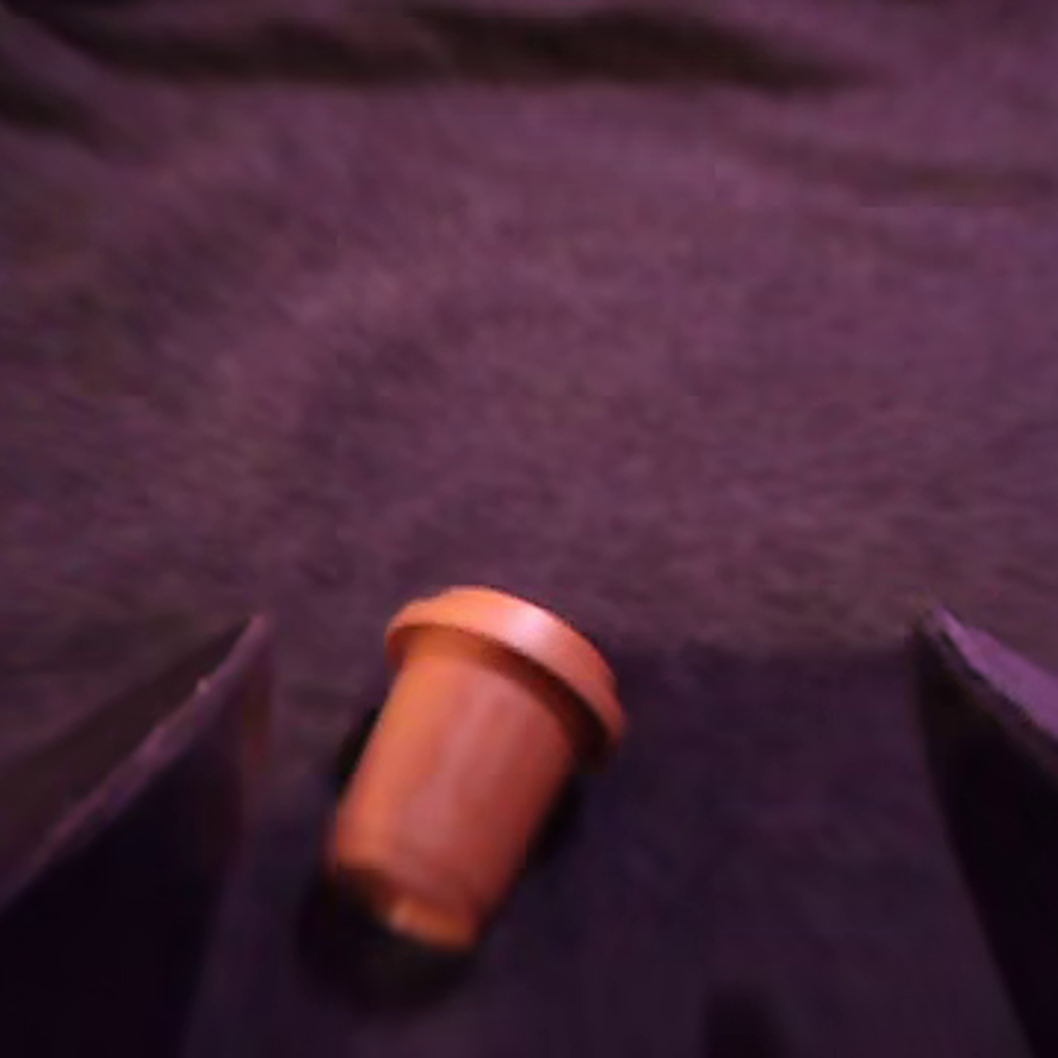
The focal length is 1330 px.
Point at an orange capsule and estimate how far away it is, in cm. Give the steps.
Location: (471, 758)
Opposite edges: (354, 892), (551, 615)
Apparent size = sqrt((551 - 354)^2 + (892 - 615)^2) = 340 px
Actual size ≈ 3.7 cm
Depth = focal length * actual size / apparent size = 1330 * 3.7 / 340 = 14.5 cm
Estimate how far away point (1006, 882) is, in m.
0.106
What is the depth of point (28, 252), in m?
0.239
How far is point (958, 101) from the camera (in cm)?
29.7
